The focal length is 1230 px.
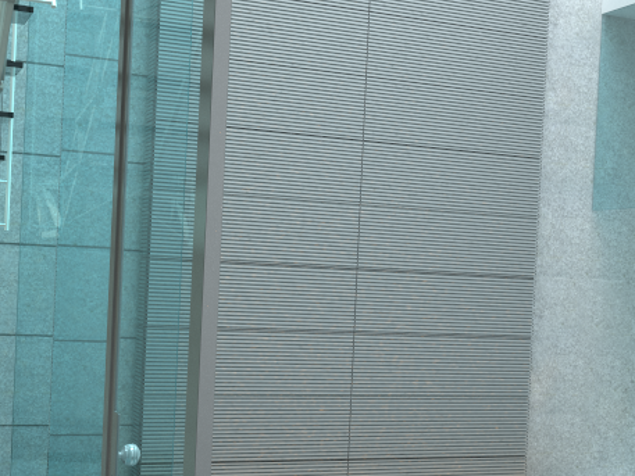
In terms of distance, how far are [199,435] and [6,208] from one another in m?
2.84

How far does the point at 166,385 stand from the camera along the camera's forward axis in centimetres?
237

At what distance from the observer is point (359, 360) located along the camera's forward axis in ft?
19.6

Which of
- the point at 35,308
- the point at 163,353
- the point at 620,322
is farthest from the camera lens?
the point at 620,322

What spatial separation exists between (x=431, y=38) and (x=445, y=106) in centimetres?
34

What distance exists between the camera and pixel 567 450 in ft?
21.6

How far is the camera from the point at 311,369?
5900 millimetres

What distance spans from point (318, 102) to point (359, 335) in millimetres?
1136

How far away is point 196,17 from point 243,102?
354 centimetres

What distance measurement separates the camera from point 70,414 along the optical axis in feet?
11.3

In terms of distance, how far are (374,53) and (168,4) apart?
3.60m

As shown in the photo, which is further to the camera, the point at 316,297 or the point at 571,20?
the point at 571,20

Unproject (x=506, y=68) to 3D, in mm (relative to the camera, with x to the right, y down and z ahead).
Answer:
(965, -865, 6282)

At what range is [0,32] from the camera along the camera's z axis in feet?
13.0

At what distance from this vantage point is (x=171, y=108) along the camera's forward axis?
2441mm

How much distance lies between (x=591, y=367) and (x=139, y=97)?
4.45 metres

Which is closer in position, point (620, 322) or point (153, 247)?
point (153, 247)

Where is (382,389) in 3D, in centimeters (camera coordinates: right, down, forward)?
(32, 74, 602)

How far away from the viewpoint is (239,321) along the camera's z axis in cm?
578

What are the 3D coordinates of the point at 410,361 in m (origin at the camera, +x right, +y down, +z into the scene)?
(0.46, 0.61, 6.08)

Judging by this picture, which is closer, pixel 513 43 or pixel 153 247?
pixel 153 247

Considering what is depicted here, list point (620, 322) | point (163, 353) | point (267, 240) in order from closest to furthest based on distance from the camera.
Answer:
point (163, 353) < point (267, 240) < point (620, 322)

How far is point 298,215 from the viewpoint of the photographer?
5.89 m
